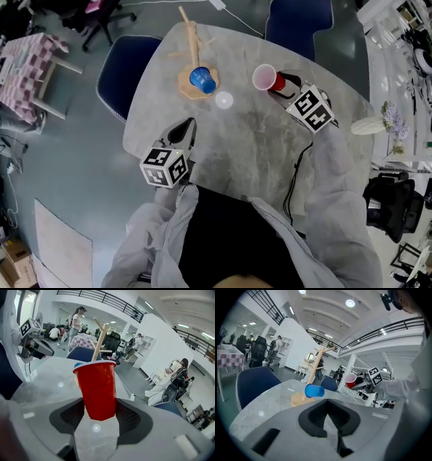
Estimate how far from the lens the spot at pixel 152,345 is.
8.9 ft

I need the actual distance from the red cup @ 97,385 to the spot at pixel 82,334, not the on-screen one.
6.8 ft

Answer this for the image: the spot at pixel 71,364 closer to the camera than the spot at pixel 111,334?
Yes

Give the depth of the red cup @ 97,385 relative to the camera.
0.3 ft

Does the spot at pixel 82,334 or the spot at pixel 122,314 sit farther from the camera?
The spot at pixel 122,314

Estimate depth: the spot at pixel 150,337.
8.9 ft

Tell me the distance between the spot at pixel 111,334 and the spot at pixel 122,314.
10.6 ft

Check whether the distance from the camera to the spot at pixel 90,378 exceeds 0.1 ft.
Yes

